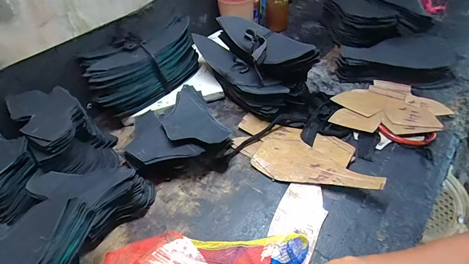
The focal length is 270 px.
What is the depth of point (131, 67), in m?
0.530
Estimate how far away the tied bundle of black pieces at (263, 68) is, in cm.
56.4
